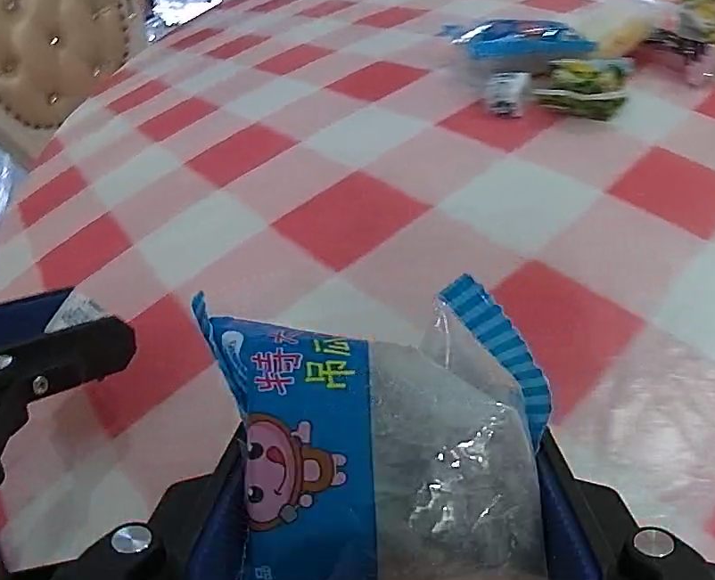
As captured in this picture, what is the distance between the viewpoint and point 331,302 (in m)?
0.217

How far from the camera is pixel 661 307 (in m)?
0.178

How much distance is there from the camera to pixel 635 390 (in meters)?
0.158

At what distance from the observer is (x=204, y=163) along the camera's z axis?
0.330 meters

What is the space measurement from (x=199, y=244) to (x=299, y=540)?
20.1 cm

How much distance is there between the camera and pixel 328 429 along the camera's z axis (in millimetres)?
96

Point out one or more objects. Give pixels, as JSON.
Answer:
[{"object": "blue-and-clear snack packet", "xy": [390, 464]}]

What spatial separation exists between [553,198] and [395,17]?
0.330m

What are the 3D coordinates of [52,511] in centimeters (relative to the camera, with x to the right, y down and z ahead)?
(-11.6, 8.2, 17.1)

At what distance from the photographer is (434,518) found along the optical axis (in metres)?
0.090

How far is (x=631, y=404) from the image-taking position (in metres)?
0.155

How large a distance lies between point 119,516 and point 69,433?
0.050m

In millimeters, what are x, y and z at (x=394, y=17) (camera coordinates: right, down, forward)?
(32, -260, 477)

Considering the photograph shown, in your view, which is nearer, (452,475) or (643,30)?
(452,475)

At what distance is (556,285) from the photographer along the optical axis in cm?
19.8

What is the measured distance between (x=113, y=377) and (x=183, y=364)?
0.113 ft

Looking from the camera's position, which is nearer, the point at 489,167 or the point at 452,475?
the point at 452,475

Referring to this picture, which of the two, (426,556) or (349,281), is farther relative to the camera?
(349,281)
